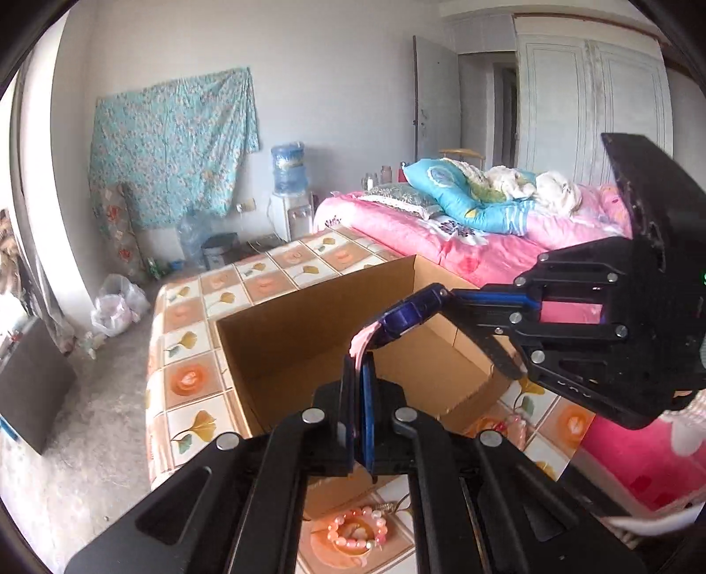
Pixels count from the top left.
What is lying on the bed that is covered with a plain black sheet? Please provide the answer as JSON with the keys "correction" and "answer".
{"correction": "The sheet on the bed is pink with a pattern, not plain black.", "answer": "A patterned pillow and a pile of blue and pale fabric are lying on it."}

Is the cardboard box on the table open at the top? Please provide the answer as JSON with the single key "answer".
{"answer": "yes"}

Is the spot at (370, 449) nearer the camera than the spot at (367, 149), or is it the reverse?
The spot at (370, 449).

Tell me by how much the spot at (483, 107) is farther from the camera than the box @ (308, 309).
2.1 m.

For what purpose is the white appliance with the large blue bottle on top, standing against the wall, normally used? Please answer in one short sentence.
It is normally used to dispense drinking water.

Find the depth of the spot at (526, 183).
0.9 m.

